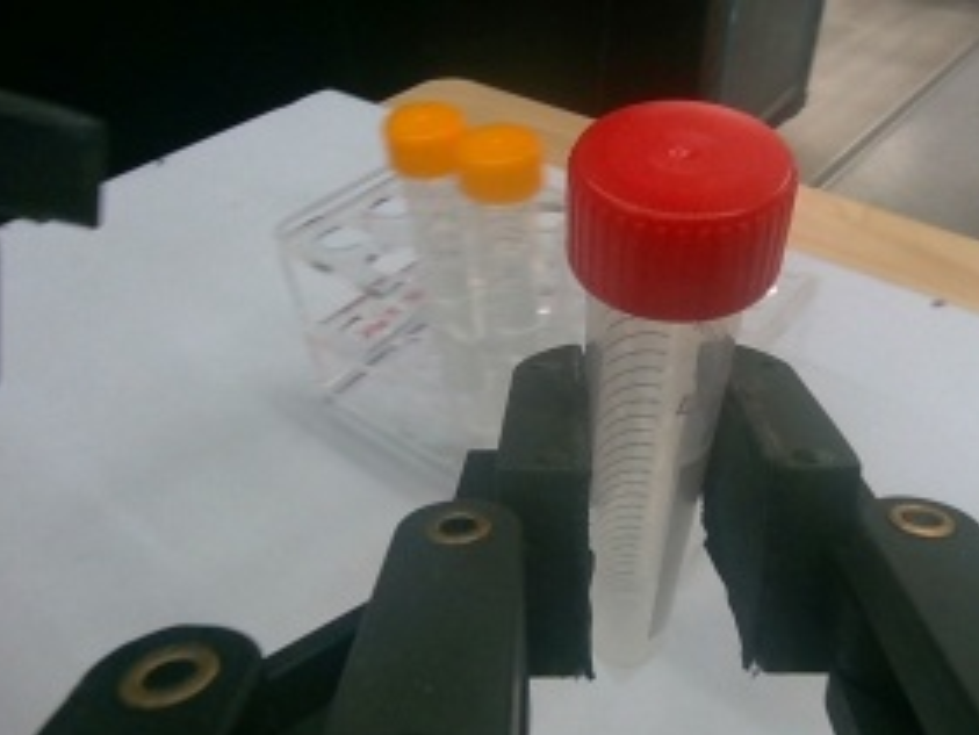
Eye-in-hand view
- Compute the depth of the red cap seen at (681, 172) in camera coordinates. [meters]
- 0.062 meters
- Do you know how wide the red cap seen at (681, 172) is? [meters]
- 0.018 meters
